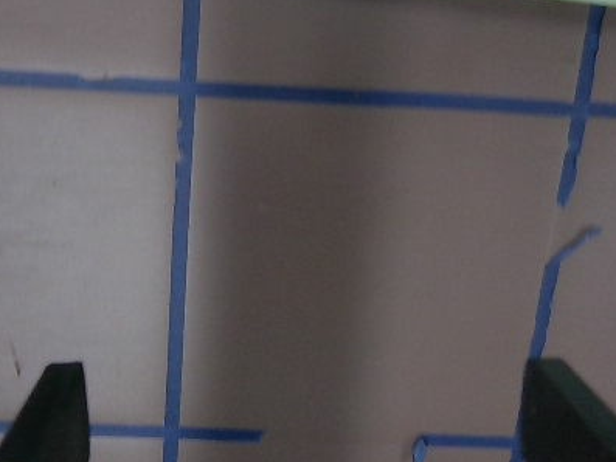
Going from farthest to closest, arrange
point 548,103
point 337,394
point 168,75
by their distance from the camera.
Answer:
1. point 337,394
2. point 548,103
3. point 168,75

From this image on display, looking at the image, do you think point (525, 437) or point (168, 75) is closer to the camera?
point (525, 437)

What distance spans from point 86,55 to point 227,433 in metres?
0.264

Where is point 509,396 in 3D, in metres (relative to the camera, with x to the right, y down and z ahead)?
(0.136, 0.112, 0.508)

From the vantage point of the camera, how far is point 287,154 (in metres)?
0.442

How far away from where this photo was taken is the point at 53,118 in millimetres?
418

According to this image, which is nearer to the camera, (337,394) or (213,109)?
(213,109)

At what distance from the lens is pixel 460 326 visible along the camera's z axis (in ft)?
1.605

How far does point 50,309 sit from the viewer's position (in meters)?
0.453

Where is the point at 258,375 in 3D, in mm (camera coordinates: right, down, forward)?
(-33, 96, 484)

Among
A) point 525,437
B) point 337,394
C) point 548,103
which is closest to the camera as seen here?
point 525,437

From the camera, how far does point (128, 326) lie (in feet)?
1.518

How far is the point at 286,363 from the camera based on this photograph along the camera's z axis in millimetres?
483

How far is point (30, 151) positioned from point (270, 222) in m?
0.152

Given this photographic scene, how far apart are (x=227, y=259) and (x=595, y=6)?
0.267 m

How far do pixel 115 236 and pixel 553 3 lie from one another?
297 millimetres

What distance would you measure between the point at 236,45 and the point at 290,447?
27.1 cm

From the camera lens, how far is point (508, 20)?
0.434 m

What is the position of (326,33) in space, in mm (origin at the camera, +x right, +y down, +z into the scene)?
(11, -116, 424)

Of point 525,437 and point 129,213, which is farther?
point 129,213

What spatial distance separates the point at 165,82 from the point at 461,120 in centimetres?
18.0

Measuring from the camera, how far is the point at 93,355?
46.6 cm

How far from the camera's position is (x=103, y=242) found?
44.4 cm
